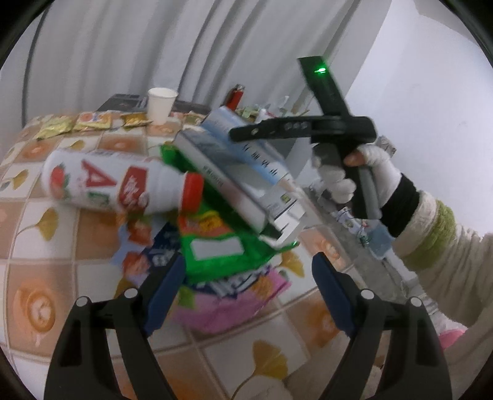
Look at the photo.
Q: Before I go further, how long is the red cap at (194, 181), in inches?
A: Roughly 1.6 inches.
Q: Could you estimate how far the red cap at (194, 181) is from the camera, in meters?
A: Around 0.176 meters.
